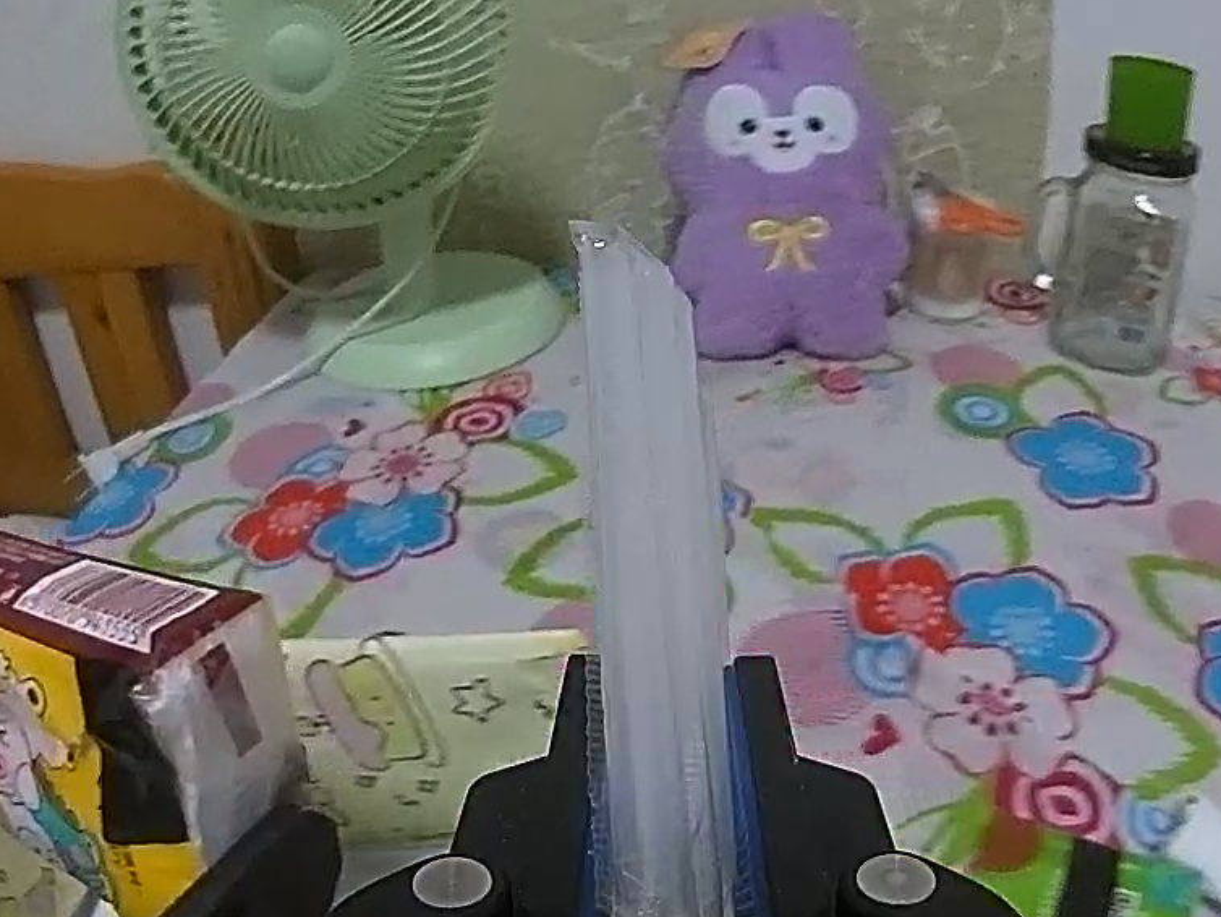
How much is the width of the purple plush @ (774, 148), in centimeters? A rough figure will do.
Something like 13 centimeters.

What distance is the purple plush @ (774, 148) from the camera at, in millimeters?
That's 569 millimeters.

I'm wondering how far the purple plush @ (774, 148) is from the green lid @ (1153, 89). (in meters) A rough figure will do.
My estimate is 0.23 meters.

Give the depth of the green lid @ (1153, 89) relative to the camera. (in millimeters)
Looks like 490 millimeters.

